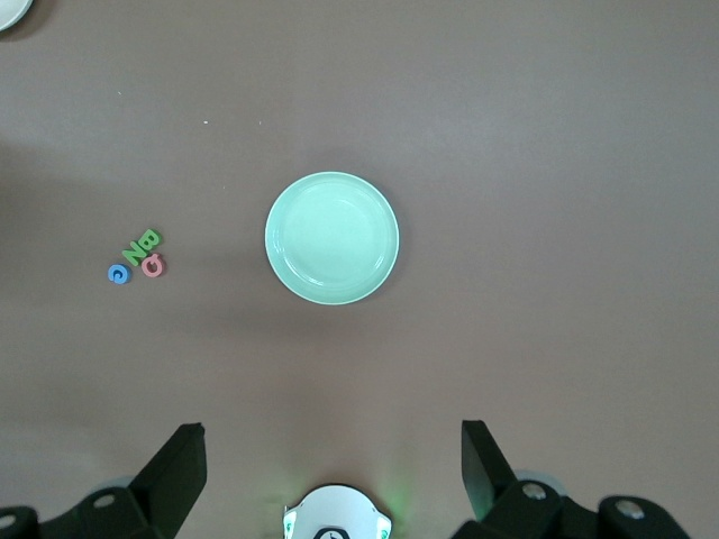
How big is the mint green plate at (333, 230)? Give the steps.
True span ≈ 19.7 cm
Edges: (265, 238), (398, 238)
Span in the image = 398 - 265 = 133 px
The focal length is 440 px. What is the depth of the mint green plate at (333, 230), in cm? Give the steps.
Distance = focal length * true span / span in the image = 440 * 19.7 / 133 = 65.2 cm
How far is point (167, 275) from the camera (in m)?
0.690
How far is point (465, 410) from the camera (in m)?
0.713
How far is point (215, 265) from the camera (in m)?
0.683
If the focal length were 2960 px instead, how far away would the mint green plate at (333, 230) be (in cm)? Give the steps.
Distance = focal length * true span / span in the image = 2960 * 19.7 / 133 = 438.4 cm
